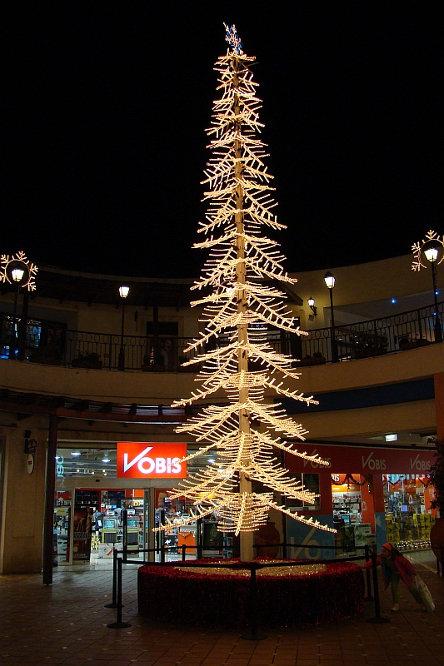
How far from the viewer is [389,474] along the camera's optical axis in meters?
17.4

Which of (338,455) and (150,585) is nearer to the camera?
(150,585)

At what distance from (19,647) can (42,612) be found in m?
2.38

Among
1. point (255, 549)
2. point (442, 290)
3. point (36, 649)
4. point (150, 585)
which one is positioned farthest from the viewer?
point (442, 290)

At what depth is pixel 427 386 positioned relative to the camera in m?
14.4

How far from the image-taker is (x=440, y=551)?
1272 centimetres

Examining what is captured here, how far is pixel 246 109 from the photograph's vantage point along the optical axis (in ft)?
33.3

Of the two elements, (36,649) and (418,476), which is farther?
(418,476)

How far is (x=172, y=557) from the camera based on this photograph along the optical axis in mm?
16656

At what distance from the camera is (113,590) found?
32.3 ft

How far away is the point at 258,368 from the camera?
17531mm

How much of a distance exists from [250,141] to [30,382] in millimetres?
8706

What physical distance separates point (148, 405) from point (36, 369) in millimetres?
2989

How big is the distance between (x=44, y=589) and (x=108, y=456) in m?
5.03

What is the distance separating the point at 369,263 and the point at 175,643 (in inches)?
636

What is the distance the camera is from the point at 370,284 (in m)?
21.1

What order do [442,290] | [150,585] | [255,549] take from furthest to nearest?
[442,290], [255,549], [150,585]

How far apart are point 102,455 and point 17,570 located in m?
3.50

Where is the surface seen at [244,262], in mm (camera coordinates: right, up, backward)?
(368, 1151, -10023)

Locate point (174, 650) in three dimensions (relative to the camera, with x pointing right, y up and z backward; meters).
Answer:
(-0.54, -3.63, -7.01)

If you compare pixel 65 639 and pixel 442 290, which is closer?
pixel 65 639

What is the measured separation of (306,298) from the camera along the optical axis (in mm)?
21438

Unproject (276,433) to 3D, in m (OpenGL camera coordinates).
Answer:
(1.47, -2.68, -16.36)
